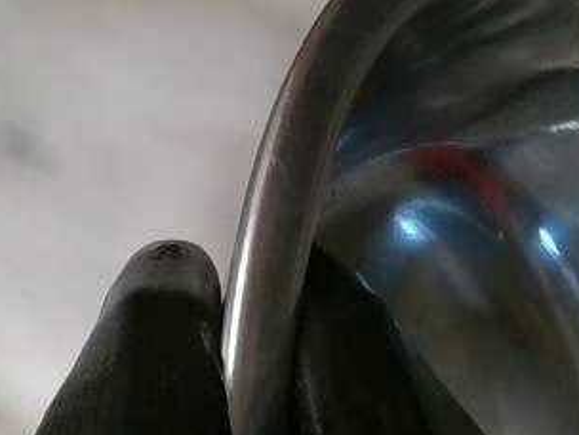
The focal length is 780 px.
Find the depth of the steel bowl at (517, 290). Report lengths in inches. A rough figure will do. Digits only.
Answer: 7
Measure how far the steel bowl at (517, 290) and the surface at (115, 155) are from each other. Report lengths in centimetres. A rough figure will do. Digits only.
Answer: 71
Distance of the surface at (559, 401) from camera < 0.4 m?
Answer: Yes.
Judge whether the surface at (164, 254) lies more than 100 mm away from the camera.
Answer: No.
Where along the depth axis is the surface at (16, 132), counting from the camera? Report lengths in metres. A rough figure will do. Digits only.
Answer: 0.87
